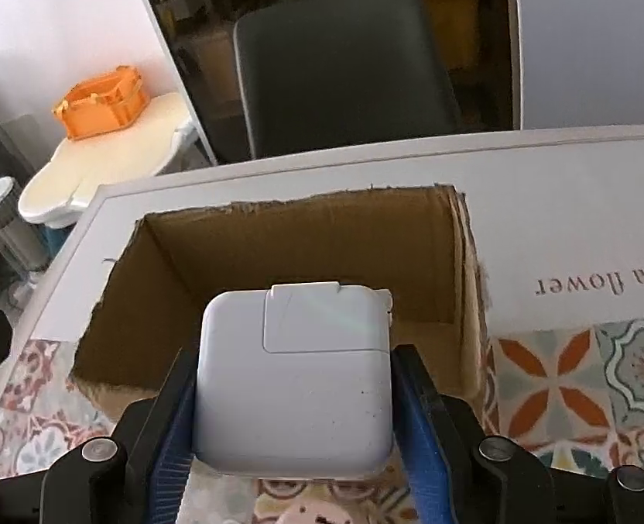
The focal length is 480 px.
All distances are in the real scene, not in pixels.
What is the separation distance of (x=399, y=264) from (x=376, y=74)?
0.61 meters

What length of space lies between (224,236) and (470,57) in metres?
1.03

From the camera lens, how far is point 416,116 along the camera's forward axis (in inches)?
33.67

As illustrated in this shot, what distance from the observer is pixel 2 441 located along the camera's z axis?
1.336ft

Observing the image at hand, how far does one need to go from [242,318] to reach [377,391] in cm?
3.4

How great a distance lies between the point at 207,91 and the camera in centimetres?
125.3

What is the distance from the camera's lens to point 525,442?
12.40 inches

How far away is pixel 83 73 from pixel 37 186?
49.4 centimetres

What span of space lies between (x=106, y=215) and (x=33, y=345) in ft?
0.76

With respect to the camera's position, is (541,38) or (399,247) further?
(541,38)

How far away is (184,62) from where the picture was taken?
3.767 feet

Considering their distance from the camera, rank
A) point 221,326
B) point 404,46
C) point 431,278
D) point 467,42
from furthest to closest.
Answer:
point 467,42, point 404,46, point 431,278, point 221,326

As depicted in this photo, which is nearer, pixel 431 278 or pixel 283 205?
pixel 283 205

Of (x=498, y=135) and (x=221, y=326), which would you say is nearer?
(x=221, y=326)

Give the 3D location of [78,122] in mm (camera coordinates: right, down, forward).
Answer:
(-825, -470, 1423)

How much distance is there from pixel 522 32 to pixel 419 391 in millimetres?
1002

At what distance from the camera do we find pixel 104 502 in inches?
2.52

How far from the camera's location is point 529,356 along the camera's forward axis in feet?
1.19

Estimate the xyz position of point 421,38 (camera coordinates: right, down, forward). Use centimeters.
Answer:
(18.6, -40.4, 79.2)

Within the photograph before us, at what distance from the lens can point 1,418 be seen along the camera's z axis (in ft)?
1.40

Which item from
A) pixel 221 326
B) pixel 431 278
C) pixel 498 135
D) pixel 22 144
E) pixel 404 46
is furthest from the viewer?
pixel 22 144

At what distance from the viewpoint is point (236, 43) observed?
2.717 feet

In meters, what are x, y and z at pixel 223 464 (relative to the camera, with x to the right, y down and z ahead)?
(-0.020, 0.043, 0.094)
